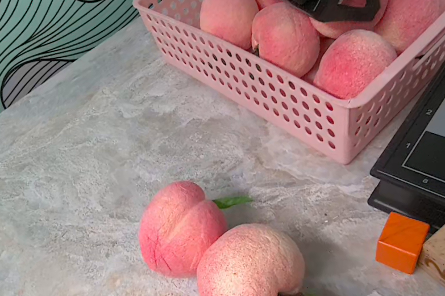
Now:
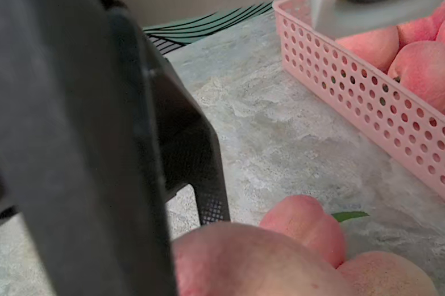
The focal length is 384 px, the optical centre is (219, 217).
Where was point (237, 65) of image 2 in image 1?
[124, 69]
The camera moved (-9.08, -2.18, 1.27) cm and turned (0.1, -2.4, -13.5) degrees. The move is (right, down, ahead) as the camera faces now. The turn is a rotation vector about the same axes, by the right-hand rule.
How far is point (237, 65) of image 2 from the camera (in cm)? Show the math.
In image 1: (124, 69)
Lens distortion: small, but non-square pixels can throw off triangulation
Estimated depth ≈ 54.9 cm
